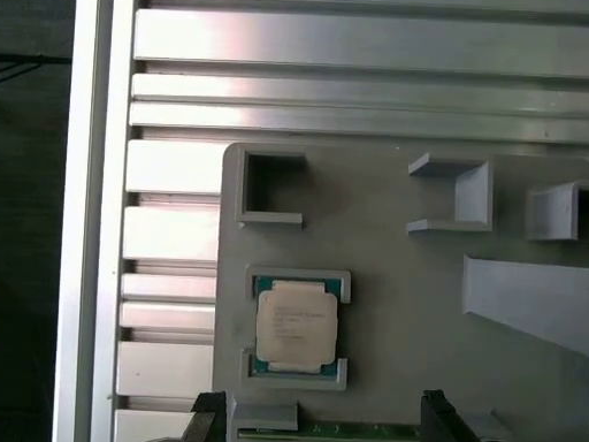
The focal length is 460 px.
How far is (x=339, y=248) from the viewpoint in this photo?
0.26 metres

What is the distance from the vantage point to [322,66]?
27.5 cm

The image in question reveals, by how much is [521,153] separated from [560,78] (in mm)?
52

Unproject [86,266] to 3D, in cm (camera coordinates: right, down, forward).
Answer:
(-12.4, 2.7, 27.1)

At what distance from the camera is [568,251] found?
0.26 m

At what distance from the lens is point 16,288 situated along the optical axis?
112.2cm

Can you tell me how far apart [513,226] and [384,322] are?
9.3 centimetres

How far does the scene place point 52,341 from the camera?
43.87 inches

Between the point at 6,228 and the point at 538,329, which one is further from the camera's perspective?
the point at 6,228

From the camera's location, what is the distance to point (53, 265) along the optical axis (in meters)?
1.13

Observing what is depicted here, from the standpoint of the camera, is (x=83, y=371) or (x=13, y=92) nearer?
(x=83, y=371)

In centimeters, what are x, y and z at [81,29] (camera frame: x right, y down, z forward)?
(-12.9, -11.6, 27.6)

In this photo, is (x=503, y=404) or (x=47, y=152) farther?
(x=47, y=152)

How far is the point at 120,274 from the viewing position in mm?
271

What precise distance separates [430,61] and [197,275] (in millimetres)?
189

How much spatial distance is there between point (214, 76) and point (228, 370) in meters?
0.17

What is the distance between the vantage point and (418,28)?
275 millimetres

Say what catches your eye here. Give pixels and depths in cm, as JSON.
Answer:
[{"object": "cpu", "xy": [298, 326], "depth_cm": 24.5}]
